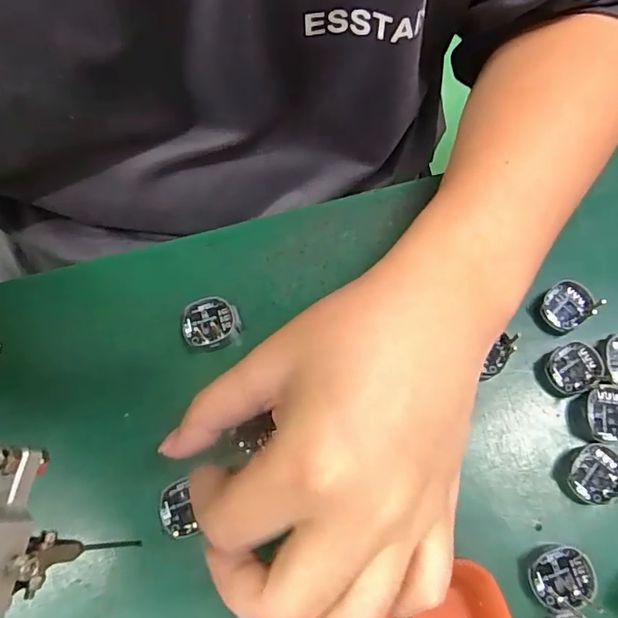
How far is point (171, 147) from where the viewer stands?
27.9cm

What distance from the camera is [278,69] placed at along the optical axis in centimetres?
24.3

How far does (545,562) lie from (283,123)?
25.1cm

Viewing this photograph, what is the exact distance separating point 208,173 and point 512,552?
0.257 meters

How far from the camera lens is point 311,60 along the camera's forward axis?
0.790 feet

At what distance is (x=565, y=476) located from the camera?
23.4cm

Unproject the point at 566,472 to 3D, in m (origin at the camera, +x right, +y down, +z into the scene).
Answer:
(0.126, 0.080, 0.234)

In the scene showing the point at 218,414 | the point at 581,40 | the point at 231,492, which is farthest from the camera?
the point at 581,40

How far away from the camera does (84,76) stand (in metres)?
0.225

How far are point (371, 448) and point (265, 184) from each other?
200 millimetres

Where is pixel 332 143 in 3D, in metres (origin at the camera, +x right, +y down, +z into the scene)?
(0.014, -0.095, 0.284)

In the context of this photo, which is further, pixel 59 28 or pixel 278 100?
pixel 278 100

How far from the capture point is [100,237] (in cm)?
33.5

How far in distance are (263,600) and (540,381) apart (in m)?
0.172

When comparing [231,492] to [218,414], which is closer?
[231,492]

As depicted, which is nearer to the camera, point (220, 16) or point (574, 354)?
point (220, 16)

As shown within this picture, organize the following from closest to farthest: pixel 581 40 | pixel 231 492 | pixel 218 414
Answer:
pixel 231 492
pixel 218 414
pixel 581 40

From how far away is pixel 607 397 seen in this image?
9.45 inches

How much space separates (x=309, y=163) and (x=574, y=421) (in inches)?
8.05

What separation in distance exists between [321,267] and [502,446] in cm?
13.4

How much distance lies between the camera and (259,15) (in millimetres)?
215

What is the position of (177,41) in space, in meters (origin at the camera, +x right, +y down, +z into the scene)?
(-0.056, -0.115, 0.219)

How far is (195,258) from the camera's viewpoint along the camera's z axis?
296 millimetres
